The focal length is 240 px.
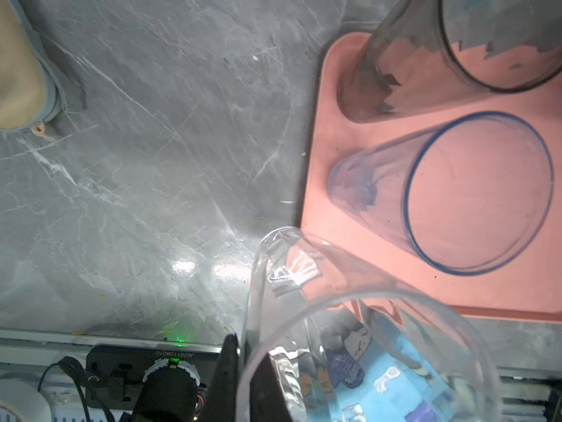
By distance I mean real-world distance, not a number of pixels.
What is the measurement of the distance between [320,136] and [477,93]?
140 mm

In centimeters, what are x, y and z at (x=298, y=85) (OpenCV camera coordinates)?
(1.6, -12.4, 25.6)

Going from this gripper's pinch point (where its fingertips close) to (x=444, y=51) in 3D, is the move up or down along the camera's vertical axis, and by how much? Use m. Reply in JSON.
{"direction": "up", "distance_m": 0.125}

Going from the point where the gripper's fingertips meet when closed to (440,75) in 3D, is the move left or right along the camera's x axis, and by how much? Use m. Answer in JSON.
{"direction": "right", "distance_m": 0.098}

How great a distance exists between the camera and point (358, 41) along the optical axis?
253mm

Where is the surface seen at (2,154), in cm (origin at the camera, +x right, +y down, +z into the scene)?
(-28.6, -5.5, 20.3)

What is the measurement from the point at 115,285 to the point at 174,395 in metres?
0.128

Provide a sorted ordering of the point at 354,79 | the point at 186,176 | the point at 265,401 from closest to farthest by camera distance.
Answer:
the point at 265,401 → the point at 354,79 → the point at 186,176

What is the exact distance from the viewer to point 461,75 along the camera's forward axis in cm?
13.3

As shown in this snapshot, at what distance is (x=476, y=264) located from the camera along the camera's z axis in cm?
15.9

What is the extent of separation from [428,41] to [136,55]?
0.798 feet

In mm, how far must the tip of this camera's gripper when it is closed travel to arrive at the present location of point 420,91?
170

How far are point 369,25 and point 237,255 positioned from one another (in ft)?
0.877

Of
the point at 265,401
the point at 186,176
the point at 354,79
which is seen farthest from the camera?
the point at 186,176

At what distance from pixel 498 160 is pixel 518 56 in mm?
59

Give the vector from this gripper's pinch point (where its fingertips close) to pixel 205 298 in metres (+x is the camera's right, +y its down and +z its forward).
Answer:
(-0.075, 0.044, 0.175)

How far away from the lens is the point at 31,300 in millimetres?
227

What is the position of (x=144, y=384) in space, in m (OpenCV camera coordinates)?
(-0.154, 0.184, 0.244)

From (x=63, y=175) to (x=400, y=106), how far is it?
0.318 m

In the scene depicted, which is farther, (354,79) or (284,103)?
(284,103)

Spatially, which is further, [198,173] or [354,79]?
[198,173]

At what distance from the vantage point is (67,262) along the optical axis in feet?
0.754

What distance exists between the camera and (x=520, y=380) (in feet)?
1.224

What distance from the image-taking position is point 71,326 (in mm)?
240

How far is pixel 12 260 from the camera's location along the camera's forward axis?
0.713ft

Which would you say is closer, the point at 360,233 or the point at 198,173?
the point at 198,173

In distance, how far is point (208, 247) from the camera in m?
0.259
